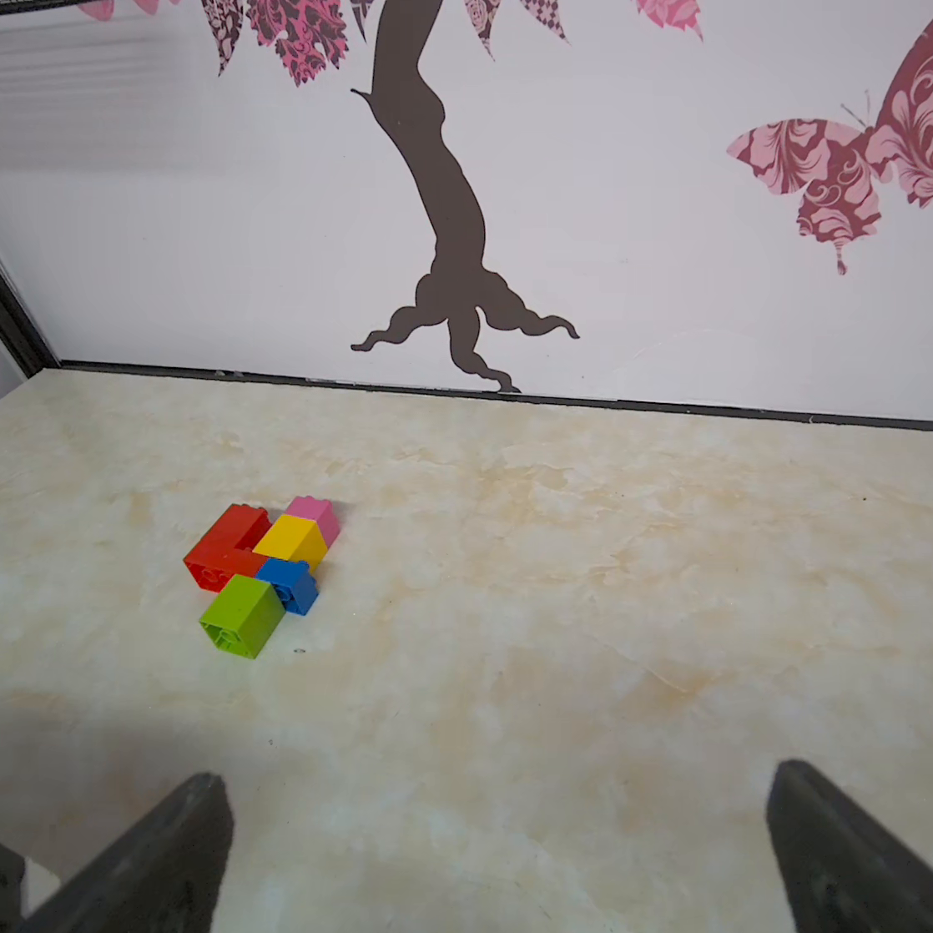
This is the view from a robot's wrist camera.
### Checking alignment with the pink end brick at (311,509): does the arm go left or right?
Should be left.

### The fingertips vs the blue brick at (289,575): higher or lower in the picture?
The fingertips are lower in the picture.

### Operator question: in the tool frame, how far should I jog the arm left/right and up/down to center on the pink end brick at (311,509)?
It's 5.9 inches left and 5.0 inches down in the gripper's frame.

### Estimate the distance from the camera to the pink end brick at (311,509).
Maybe 17.4 inches.

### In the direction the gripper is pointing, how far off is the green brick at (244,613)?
About 9.2 inches along the axis.

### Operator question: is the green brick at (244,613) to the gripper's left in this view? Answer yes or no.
Yes

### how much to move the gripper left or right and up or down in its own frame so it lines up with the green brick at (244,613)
To center the green brick at (244,613) on the tool axis, the gripper moves 6.8 inches left and 6.0 inches down.

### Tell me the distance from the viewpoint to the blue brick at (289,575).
The depth is 15.5 inches.

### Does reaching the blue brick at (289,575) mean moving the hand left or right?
I'd say left.

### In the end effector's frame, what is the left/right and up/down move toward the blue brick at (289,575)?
The in-plane displacement from the gripper axis to the blue brick at (289,575) amounts to 5.9 inches left and 5.6 inches down.

